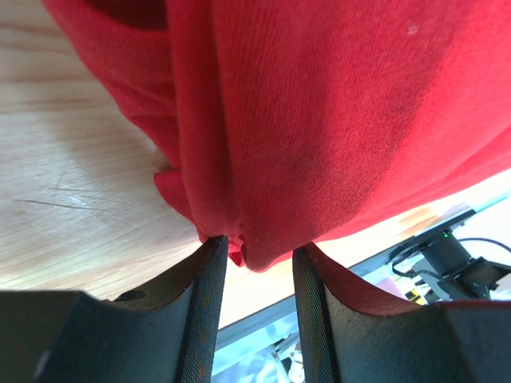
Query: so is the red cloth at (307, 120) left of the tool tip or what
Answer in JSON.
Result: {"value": false}
